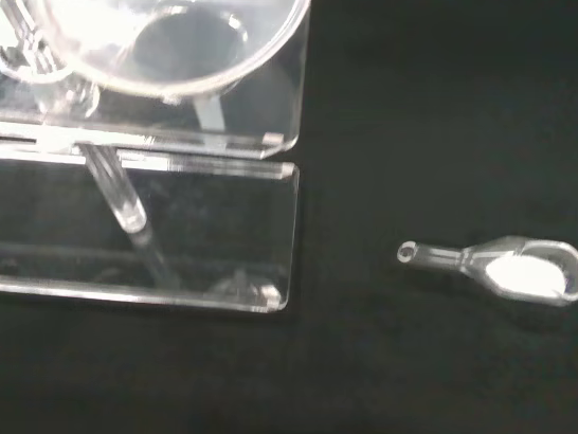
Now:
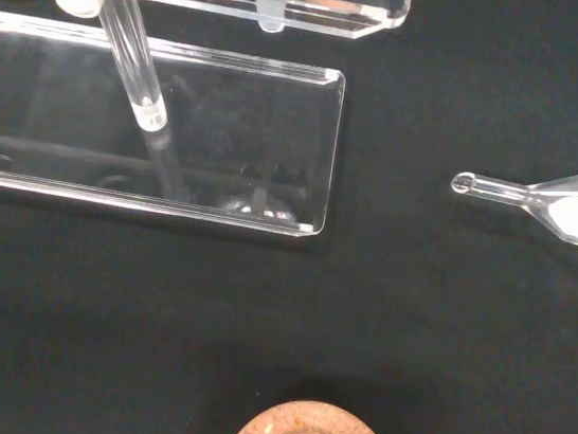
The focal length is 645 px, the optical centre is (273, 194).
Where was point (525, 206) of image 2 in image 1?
[463, 269]
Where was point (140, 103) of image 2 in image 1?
[121, 209]
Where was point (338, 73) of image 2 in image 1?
[292, 166]
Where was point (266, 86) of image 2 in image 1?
[232, 181]
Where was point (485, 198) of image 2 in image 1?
[426, 265]
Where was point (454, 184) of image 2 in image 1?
[399, 254]
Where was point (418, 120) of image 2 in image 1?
[365, 199]
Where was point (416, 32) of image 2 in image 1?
[358, 123]
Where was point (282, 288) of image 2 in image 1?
[256, 358]
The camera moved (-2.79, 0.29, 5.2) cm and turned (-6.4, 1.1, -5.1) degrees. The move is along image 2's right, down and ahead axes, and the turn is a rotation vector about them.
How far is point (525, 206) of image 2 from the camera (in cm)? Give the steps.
In image 1: (463, 269)
Lens distortion: small
Corrected for the turn = (463, 269) rotated by (6.4, -1.1, 5.1) degrees = (444, 212)
Shift in x = 444 - 525 = -81 px
Pixels from centre = 444 - 273 = 171 px
Depth = (focal length × move right - pixels from centre × move ahead) / shift = (645 × (-2.79) - 171 × 5.2) / (-81) = (-1799.55 - 889.2) / (-81) = -2688.75 / (-81) = 33.2 cm
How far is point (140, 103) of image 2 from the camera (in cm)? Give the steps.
In image 1: (121, 209)
Lens distortion: small
Corrected for the turn = (121, 209) rotated by (6.4, -1.1, 5.1) degrees = (110, 122)
Shift in x = 110 - 140 = -30 px
Pixels from centre = 110 - 273 = -163 px
Depth = (focal length × move right - pixels from centre × move ahead) / shift = (645 × (-2.79) - (-163) × 5.2) / (-30) = (-1799.55 - (-847.6)) / (-30) = -951.95 / (-30) = 31.7 cm
